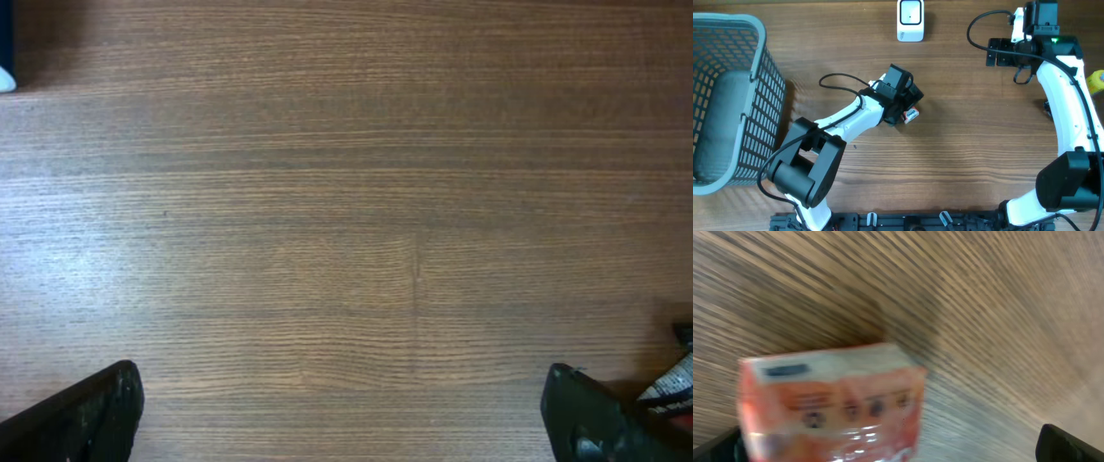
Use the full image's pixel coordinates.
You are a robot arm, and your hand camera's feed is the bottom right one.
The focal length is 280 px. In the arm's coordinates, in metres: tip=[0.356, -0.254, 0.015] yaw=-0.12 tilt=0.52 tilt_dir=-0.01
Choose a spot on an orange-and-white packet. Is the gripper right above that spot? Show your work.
Orange-and-white packet: pixel (835, 423)
Spot straight below the gripper: (861, 399)
Error right in the image: about -0.020 m
Error up in the image: about 0.017 m, after correcting for the viewing angle (in raw pixels, the point is below the landing spot)
Image right, in the arm's axes = (cos(yaw), sin(yaw)) = (cos(-0.12), sin(-0.12)) = (0.993, -0.120)
Image up, in the arm's axes = (-sin(yaw), cos(yaw)) = (0.120, 0.993)
Move = error right * image right + error up * image up = -0.020 * (0.993, -0.120) + 0.017 * (0.120, 0.993) = (-0.018, 0.019) m
Target = tip + move = (0.356, -0.254) + (-0.018, 0.019) = (0.338, -0.235) m
Distance to move = sqrt((-0.018)^2 + 0.019^2) = 0.026 m
Lined up (within 0.02 m)? 0.026 >= 0.02, so no
